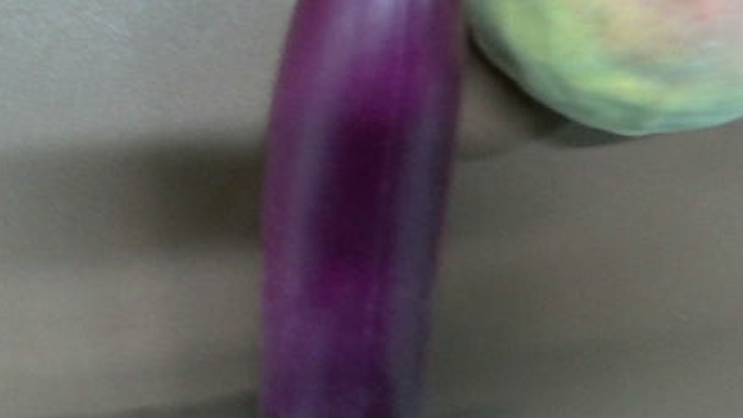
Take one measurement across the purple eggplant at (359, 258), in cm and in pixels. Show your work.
Physical size ≈ 4.0 cm
Edge pixels: (263, 247), (436, 268)
Size in pixels = √((436 − 263)² + (268 − 247)²) = 174 px
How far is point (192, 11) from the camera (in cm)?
15.5
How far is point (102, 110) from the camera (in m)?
0.156
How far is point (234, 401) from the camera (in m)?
0.179
